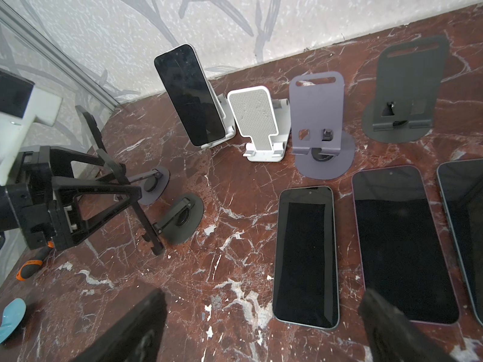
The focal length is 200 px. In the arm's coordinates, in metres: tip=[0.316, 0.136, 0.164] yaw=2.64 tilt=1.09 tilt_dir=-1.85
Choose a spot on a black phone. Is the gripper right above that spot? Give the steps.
Black phone: at (305, 302)
Spot straight below the gripper: (316, 312)
Offset right in the picture ~ -0.011 m
Offset up in the picture ~ 0.009 m
Picture right, in the arm's axes = (cos(yaw), sin(yaw)) = (cos(2.64), sin(2.64)) = (-0.877, 0.481)
Picture up, in the arm's axes = (-sin(yaw), cos(yaw)) = (-0.481, -0.877)
Move = offset right * picture right + offset up * picture up = -0.011 * (-0.877, 0.481) + 0.009 * (-0.481, -0.877) = (0.005, -0.013) m
Target = tip + move = (0.316, 0.136) + (0.005, -0.013) = (0.321, 0.123) m
Distance to move = sqrt(0.005**2 + (-0.013)**2) = 0.014 m
Lined up (within 0.02 m)? 0.014 < 0.02, so yes
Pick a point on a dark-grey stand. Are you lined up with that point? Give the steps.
Dark-grey stand: at (398, 116)
Spot straight below the gripper: (316, 312)
Offset right in the picture ~ 0.130 m
Offset up in the picture ~ 0.179 m
Picture right, in the arm's axes = (cos(yaw), sin(yaw)) = (cos(2.64), sin(2.64)) = (-0.877, 0.481)
Picture up, in the arm's axes = (-sin(yaw), cos(yaw)) = (-0.481, -0.877)
Move = offset right * picture right + offset up * picture up = 0.130 * (-0.877, 0.481) + 0.179 * (-0.481, -0.877) = (-0.200, -0.094) m
Target = tip + move = (0.316, 0.136) + (-0.200, -0.094) = (0.116, 0.042) m
Distance to move = sqrt((-0.200)**2 + (-0.094)**2) = 0.221 m
Lined up (within 0.02 m)? 0.221 >= 0.02, so no
